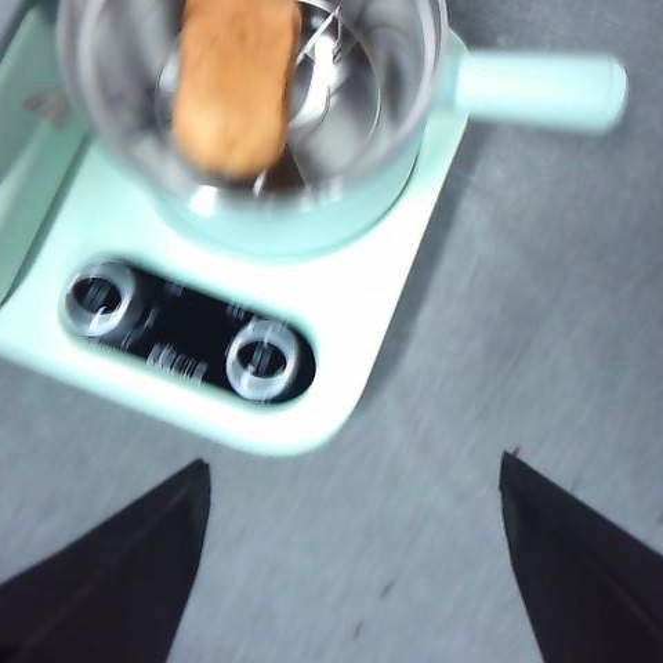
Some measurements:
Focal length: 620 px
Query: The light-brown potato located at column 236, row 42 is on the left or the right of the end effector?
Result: left
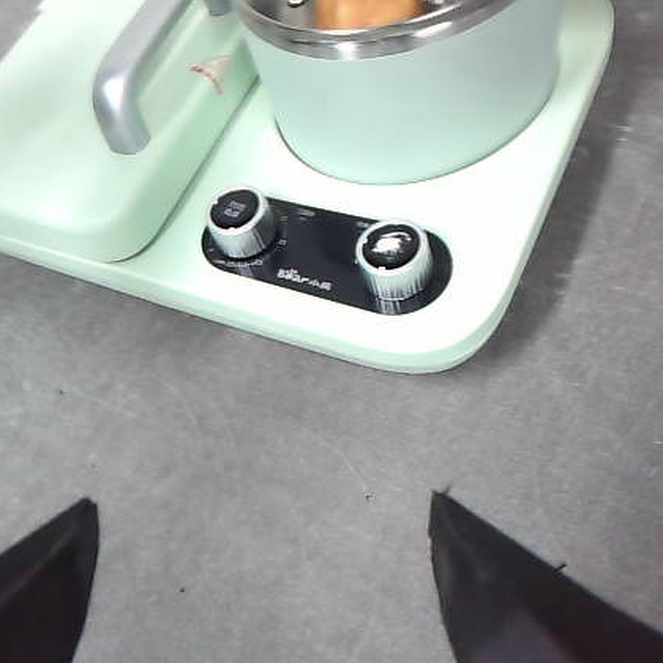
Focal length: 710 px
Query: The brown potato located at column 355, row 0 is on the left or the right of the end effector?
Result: right
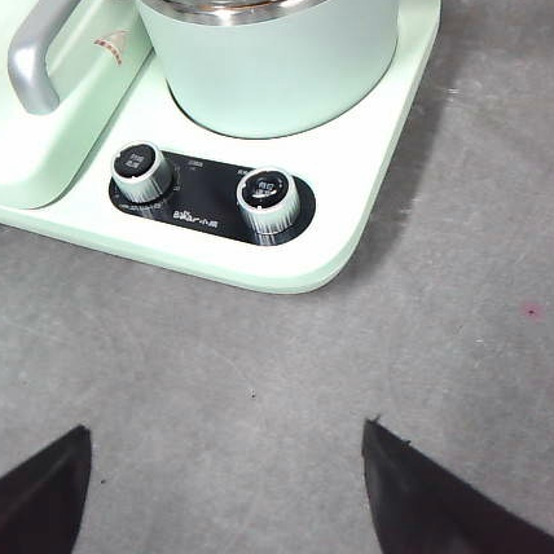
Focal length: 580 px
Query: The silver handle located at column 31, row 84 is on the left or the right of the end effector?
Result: left
